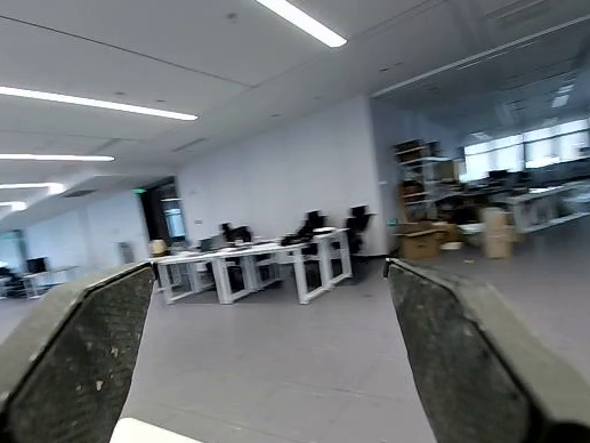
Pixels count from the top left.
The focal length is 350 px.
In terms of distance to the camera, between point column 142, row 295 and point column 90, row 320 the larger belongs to point column 142, row 295.
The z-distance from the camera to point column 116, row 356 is 2.9 inches.
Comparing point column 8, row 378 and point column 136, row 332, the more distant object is point column 136, row 332.
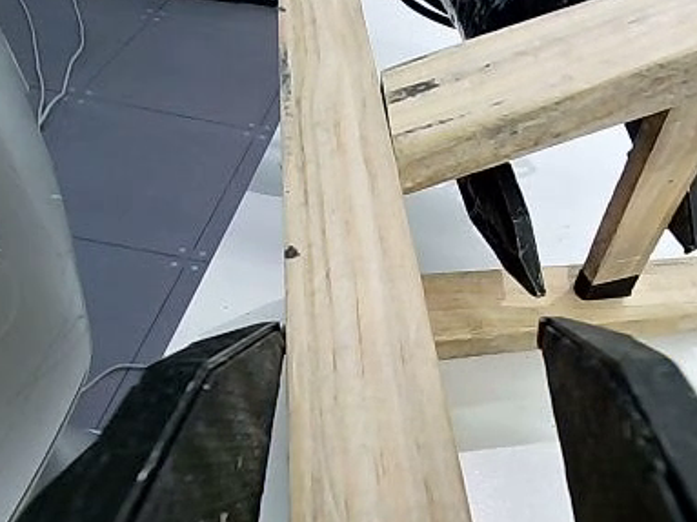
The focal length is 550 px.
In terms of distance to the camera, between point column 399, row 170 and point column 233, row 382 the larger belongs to point column 399, row 170.
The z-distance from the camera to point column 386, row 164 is 4.8 inches.
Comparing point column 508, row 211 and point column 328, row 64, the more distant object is point column 508, row 211.
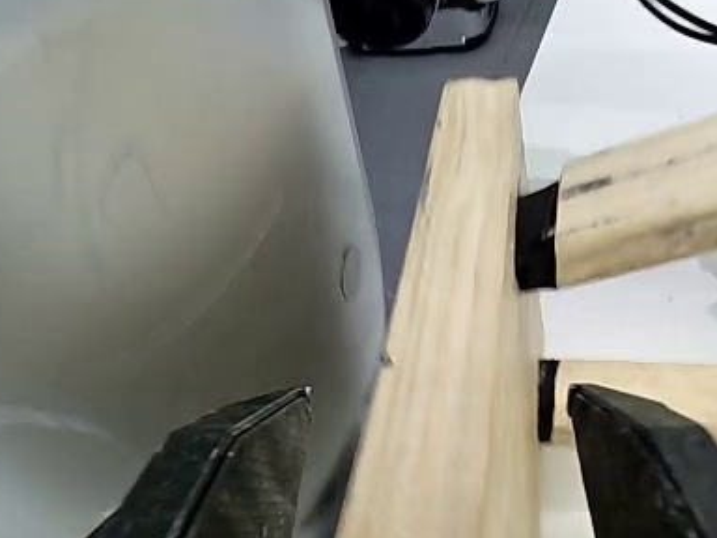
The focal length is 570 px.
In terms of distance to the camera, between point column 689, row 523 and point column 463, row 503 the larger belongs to point column 463, row 503.
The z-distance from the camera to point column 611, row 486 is 2.9 inches.
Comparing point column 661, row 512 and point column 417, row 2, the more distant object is point column 417, row 2.
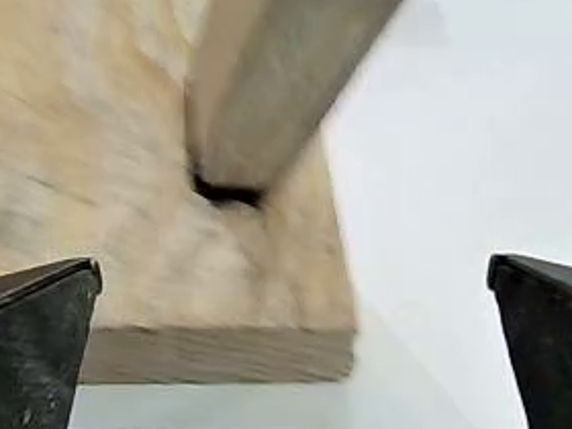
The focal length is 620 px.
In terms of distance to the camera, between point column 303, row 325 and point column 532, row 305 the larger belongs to point column 303, row 325.
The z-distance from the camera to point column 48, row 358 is 3.2 inches.
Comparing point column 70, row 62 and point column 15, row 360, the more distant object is point column 70, row 62.
